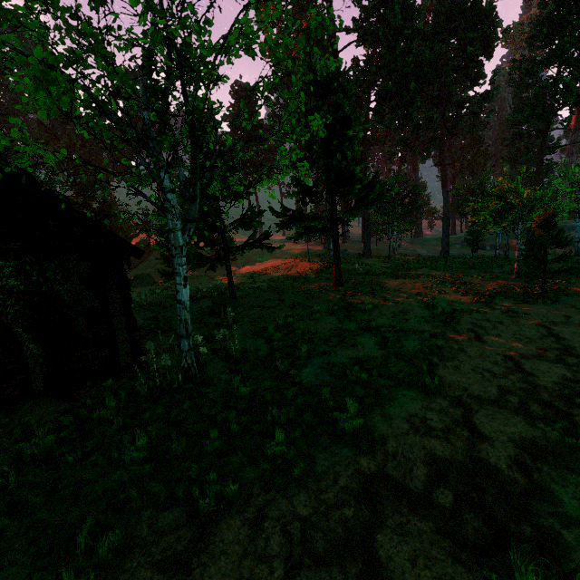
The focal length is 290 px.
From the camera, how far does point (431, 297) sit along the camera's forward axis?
41.4ft

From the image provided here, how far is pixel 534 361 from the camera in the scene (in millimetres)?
7574

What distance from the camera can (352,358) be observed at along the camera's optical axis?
8.48 m

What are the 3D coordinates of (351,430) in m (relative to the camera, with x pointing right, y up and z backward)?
(1.11, -2.55, -5.24)

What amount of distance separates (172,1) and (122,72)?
5565 millimetres

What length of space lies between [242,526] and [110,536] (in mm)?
1615

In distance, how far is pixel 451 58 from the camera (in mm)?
30484

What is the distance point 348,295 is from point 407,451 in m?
10.2

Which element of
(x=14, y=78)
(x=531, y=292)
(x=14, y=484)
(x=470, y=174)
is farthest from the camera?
(x=470, y=174)

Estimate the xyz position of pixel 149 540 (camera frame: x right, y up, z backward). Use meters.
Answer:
(-1.80, -3.20, -3.71)

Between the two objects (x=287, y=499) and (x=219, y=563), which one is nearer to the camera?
(x=219, y=563)

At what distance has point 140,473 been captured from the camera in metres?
4.69

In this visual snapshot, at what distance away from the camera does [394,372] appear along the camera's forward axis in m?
7.45

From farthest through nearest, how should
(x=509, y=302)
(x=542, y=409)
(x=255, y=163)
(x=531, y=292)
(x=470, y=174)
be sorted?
(x=470, y=174) > (x=255, y=163) > (x=531, y=292) > (x=509, y=302) > (x=542, y=409)

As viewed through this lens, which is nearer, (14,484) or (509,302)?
(14,484)

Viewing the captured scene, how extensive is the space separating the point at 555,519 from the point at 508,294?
1155 centimetres

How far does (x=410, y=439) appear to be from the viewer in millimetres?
5129

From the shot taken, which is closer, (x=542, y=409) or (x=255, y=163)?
(x=542, y=409)

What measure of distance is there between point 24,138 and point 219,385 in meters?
6.10

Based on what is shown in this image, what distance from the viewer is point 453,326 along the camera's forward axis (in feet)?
34.0

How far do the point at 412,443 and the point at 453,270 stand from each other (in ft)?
55.6

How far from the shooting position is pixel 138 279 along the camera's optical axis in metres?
32.3

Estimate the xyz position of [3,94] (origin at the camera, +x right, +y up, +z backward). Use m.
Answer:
(-53.07, 36.13, -53.66)
